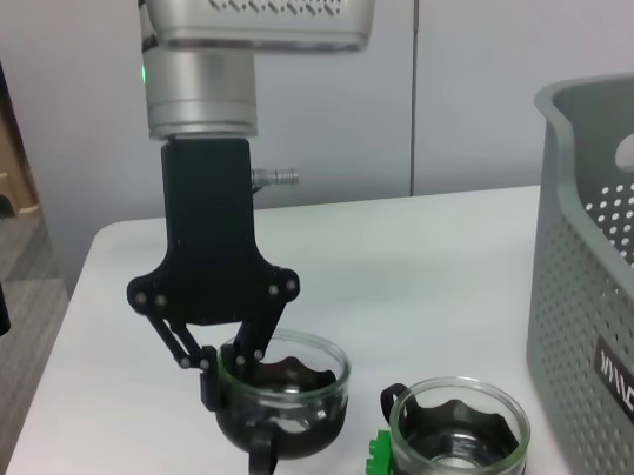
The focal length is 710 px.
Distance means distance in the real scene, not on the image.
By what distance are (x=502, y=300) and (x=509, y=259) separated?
0.203 ft

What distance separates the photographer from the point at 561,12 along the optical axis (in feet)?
2.22

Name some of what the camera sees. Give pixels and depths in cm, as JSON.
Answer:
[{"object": "teacup", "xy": [282, 402], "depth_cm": 34.4}]

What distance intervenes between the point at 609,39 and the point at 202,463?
545 mm

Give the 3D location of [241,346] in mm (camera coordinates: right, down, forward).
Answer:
(-38, 55, 356)

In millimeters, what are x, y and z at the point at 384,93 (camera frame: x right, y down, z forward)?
(65, -141, 703)

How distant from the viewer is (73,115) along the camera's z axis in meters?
0.69

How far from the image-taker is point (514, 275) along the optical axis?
59.3 cm

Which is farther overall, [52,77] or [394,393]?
[52,77]

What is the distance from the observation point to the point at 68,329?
564 mm

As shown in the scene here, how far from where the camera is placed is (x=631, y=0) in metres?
0.68

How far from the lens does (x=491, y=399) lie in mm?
410

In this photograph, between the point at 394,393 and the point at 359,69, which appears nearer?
the point at 394,393

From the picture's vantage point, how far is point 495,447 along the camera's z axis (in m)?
0.41

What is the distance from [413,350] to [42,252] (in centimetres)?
182.3

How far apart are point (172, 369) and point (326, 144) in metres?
0.31

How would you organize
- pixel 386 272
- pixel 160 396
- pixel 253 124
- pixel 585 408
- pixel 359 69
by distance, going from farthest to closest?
pixel 359 69
pixel 386 272
pixel 160 396
pixel 585 408
pixel 253 124

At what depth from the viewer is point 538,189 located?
0.72 meters
